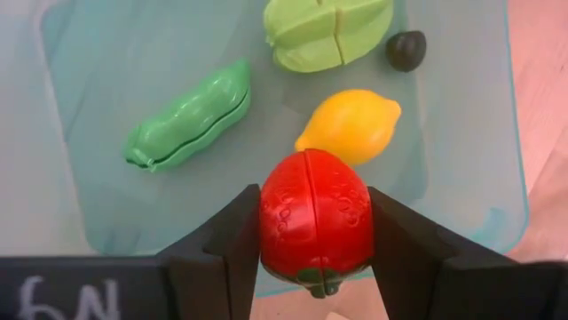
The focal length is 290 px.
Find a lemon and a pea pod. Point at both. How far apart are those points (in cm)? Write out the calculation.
Lemon: pixel (351, 125), depth: about 15.1 cm
Pea pod: pixel (188, 116), depth: about 15.7 cm
Gap across the image: about 8.8 cm
Depth gap = 15.7 - 15.1 = 0.6 cm
Straight-line distance = sqrt(gap across the image^2 + depth gap^2) = sqrt(8.8^2 + 0.6^2) = 8.8 cm
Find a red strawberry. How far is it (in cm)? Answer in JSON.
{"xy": [315, 218], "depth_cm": 8.1}
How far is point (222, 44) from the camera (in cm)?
18.2
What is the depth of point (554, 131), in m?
0.20
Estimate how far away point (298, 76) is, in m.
0.19
